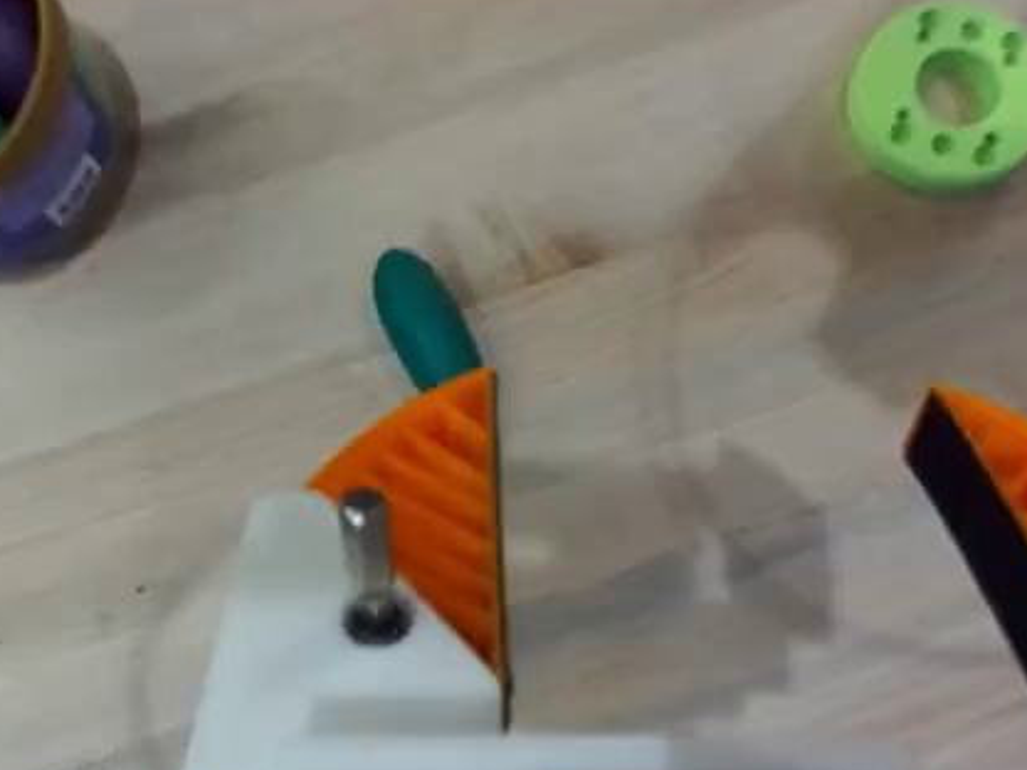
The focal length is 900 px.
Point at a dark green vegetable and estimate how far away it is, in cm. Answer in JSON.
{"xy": [425, 317], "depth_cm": 40.0}
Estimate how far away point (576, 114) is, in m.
0.47
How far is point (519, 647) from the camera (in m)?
0.40
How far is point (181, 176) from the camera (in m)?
0.46
